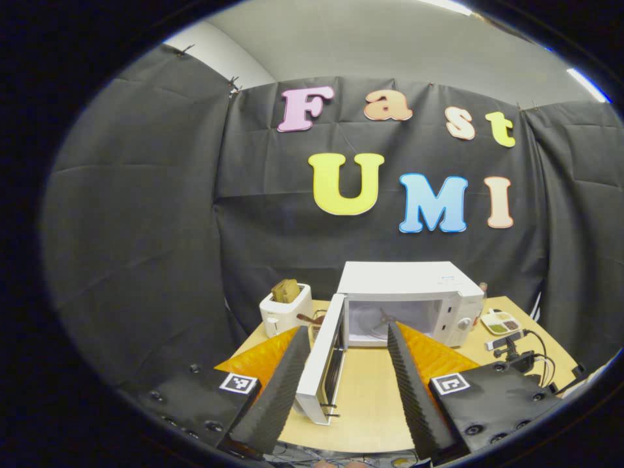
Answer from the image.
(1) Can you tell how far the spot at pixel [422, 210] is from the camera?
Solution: 88.0 cm
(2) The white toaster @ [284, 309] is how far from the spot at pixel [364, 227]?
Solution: 55.6 cm
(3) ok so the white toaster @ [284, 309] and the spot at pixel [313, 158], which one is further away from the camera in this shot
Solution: the spot at pixel [313, 158]
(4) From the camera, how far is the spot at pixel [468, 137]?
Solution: 76.3 cm
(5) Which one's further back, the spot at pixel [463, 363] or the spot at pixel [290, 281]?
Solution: the spot at pixel [290, 281]
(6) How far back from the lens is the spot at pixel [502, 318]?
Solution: 52.3 cm
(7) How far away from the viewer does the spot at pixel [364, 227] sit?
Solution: 93.9 cm
